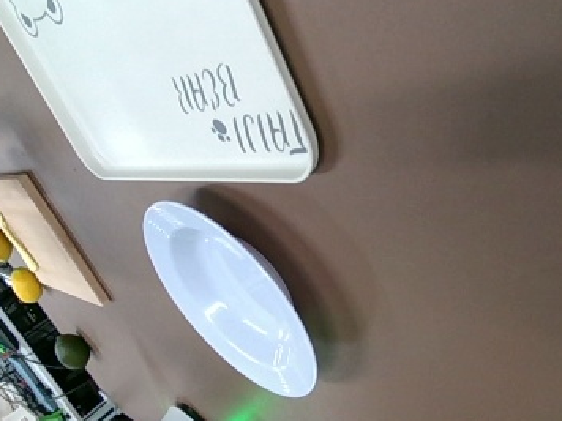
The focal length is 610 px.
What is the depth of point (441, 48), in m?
0.29
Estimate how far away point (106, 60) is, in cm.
51.4
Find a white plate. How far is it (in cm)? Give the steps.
Pixel: (228, 290)
Opposite edges: (146, 211), (315, 379)
Span in the image = sqrt((315 - 146)^2 + (379 - 211)^2) = 238 px
True span ≈ 21.1 cm
Depth = focal length * true span / span in the image = 610 * 21.1 / 238 = 54.1 cm
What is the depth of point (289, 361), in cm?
55.0
